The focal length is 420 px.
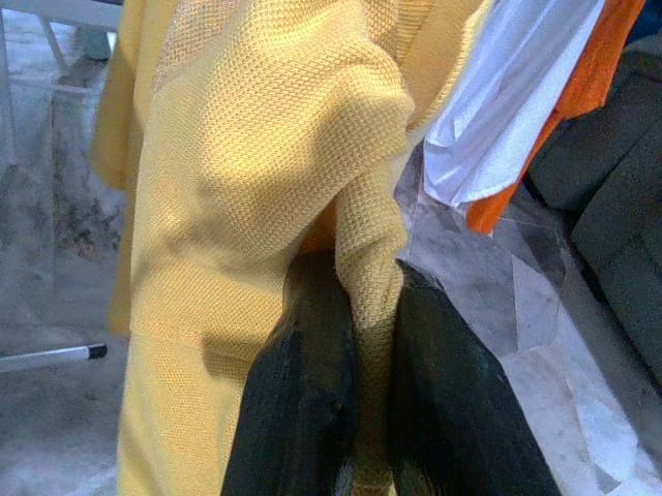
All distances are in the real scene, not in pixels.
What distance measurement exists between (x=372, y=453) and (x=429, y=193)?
44.71 inches

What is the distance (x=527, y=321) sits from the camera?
1.049m

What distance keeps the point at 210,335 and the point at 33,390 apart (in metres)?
0.789

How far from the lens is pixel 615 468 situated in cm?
87.5

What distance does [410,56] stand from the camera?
0.282 ft

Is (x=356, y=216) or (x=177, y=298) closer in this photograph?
(x=356, y=216)

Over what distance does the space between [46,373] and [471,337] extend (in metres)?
0.867

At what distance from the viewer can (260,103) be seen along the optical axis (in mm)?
74

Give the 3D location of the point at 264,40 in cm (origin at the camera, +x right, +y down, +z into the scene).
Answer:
(-1.2, -3.5, 7.1)

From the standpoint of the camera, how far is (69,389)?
2.359 feet

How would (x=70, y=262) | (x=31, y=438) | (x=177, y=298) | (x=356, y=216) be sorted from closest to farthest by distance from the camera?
(x=356, y=216)
(x=177, y=298)
(x=31, y=438)
(x=70, y=262)

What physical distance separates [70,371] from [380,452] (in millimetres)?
838

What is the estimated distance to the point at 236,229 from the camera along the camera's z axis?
85mm

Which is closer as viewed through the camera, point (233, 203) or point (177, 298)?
point (233, 203)

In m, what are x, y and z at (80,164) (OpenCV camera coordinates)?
(-0.613, -0.201, 1.006)

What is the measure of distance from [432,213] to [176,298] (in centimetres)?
115.5

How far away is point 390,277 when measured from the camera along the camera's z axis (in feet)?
0.226

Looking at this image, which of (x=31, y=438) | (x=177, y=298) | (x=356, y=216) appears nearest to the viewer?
(x=356, y=216)

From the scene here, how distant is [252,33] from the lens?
71 millimetres

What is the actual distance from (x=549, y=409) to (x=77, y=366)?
960mm

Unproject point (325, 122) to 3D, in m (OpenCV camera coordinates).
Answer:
(-0.001, -0.021, 0.071)

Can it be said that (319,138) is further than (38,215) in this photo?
No

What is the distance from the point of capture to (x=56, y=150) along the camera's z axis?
3.329 ft
